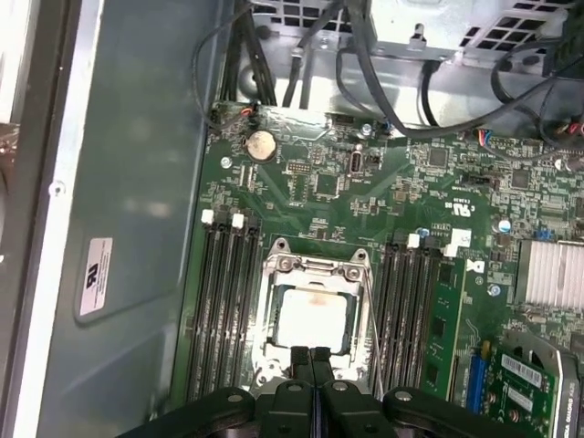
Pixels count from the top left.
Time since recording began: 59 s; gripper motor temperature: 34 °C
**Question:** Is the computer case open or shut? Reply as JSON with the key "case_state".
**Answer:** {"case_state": "open"}

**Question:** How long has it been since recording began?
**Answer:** 59 seconds

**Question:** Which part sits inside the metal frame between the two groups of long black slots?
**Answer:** A shiny processor sits inside the metal frame.

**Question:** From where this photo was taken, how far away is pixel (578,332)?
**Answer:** 242 mm.

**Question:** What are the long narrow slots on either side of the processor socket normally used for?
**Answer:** They hold the computer's memory modules.

